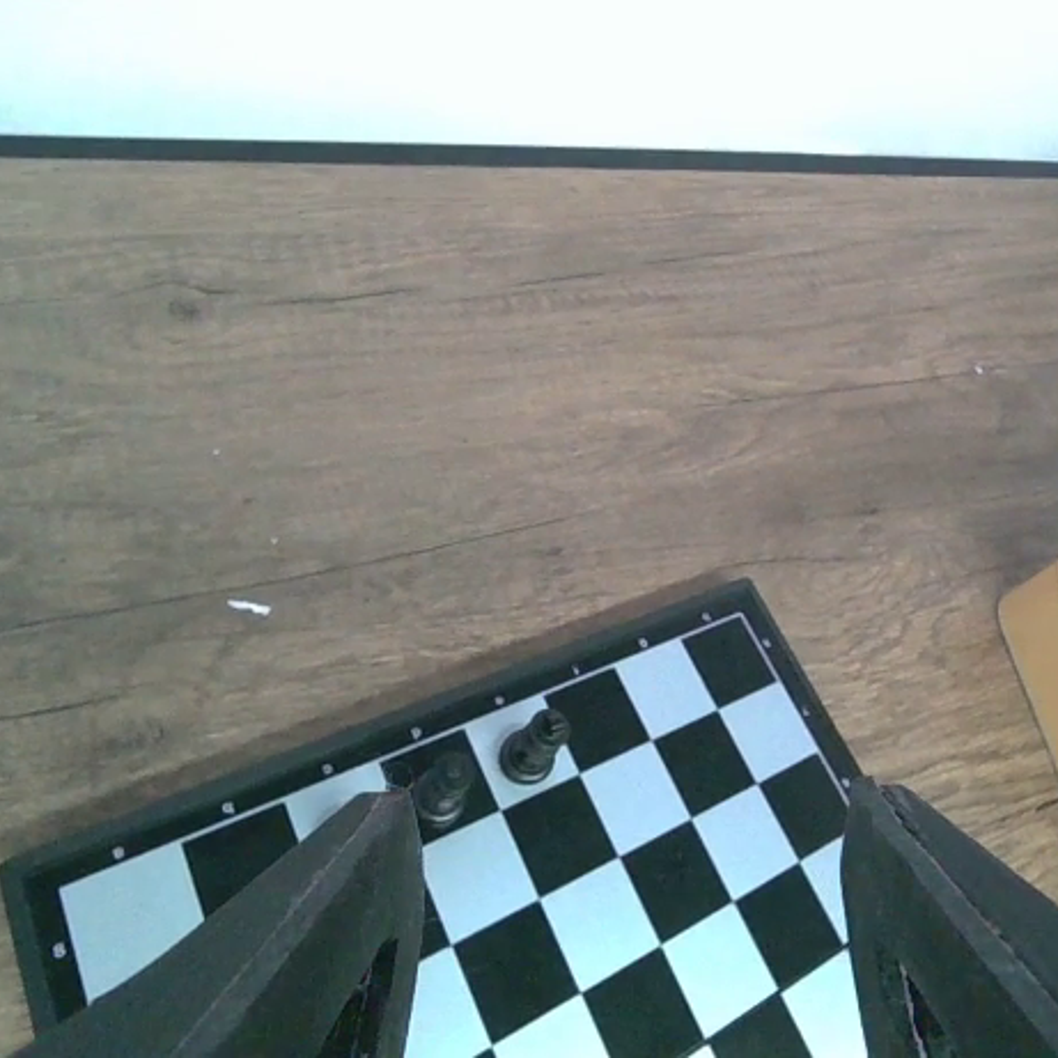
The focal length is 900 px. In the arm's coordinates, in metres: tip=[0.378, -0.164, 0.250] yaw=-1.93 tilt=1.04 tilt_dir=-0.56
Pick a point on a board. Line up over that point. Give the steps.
Board: pixel (636, 903)
Where the gripper would land: (400, 1010)
Gap right in the picture: about 0.074 m
Gap up in the picture: about 0.033 m
Picture right, in the arm's axes = (cos(yaw), sin(yaw)) = (cos(-1.93), sin(-1.93)) = (-0.352, -0.936)
Picture up, in the arm's axes = (-sin(yaw), cos(yaw)) = (0.936, -0.352)
Move = gap right * picture right + gap up * picture up = 0.074 * (-0.352, -0.936) + 0.033 * (0.936, -0.352) = (0.005, -0.081) m
Goal = tip + move = (0.378, -0.164) + (0.005, -0.081) = (0.383, -0.245) m
Distance to move = sqrt(0.005^2 + (-0.081)^2) = 0.081 m
Already lined up (within 0.02 m)? 0.081 >= 0.02, so no
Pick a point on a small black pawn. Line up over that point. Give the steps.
Small black pawn: pixel (531, 753)
Where the gripper would land: (400, 1010)
Gap right in the picture: about 0.030 m
Gap up in the picture: about 0.074 m
Picture right, in the arm's axes = (cos(yaw), sin(yaw)) = (cos(-1.93), sin(-1.93)) = (-0.352, -0.936)
Picture up, in the arm's axes = (-sin(yaw), cos(yaw)) = (0.936, -0.352)
Move = gap right * picture right + gap up * picture up = 0.030 * (-0.352, -0.936) + 0.074 * (0.936, -0.352) = (0.059, -0.054) m
Goal = tip + move = (0.378, -0.164) + (0.059, -0.054) = (0.437, -0.218) m
Distance to move = sqrt(0.059^2 + (-0.054)^2) = 0.080 m
Already lined up (within 0.02 m)? 0.080 >= 0.02, so no
